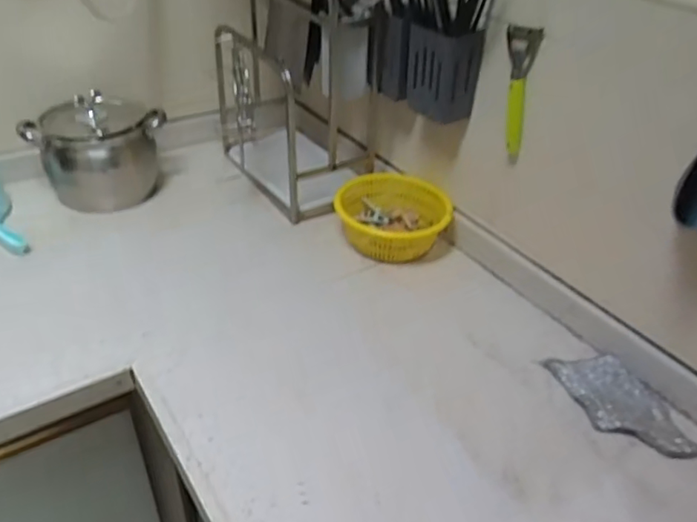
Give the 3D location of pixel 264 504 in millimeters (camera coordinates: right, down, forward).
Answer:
(-83, 242, 578)

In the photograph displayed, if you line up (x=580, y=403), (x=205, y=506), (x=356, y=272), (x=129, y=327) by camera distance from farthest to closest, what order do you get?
(x=356, y=272), (x=129, y=327), (x=580, y=403), (x=205, y=506)

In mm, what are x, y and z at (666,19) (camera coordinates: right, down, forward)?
(342, -259, 631)

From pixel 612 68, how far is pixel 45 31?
0.85m

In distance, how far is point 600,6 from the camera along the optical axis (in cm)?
68.2

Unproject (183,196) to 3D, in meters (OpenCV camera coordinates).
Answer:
(-0.297, -0.117, 1.048)

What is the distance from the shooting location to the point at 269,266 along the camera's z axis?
0.90 metres

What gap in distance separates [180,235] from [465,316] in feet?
1.55

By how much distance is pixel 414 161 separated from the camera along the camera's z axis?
100.1 cm

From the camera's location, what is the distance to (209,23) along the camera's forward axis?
1.04 meters

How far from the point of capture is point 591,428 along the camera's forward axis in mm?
673

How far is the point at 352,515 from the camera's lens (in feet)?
1.87

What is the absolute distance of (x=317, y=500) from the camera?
579 millimetres

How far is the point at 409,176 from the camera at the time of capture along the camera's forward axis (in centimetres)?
101.0

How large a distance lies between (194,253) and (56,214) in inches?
9.93

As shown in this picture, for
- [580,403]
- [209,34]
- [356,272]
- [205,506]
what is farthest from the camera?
[209,34]

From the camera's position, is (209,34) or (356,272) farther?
(209,34)

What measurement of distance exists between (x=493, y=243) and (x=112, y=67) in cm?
68.8

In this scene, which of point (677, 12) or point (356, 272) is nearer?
point (677, 12)

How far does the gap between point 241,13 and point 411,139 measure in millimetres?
382

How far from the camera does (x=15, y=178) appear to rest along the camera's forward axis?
3.415 feet

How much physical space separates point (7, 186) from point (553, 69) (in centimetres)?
89.7
